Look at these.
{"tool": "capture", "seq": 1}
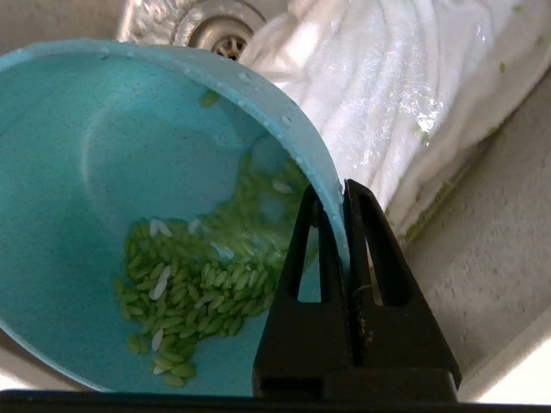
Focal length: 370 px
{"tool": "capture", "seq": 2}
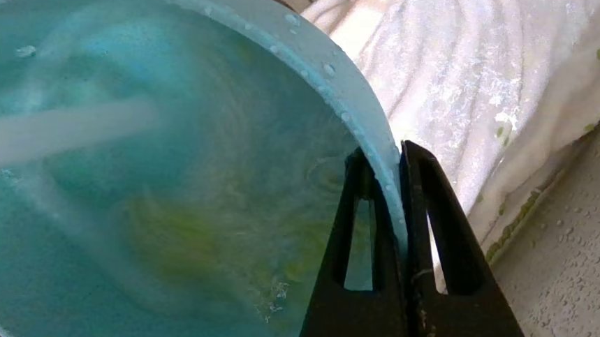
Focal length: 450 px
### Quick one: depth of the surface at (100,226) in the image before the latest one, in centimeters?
The depth is 18.1 cm.

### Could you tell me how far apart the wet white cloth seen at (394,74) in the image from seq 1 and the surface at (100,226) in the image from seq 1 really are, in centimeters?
Straight line: 28.0 cm.

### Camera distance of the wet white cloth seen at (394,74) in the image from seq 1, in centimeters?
The camera is 33.5 cm from the wet white cloth seen at (394,74) in the image from seq 1.

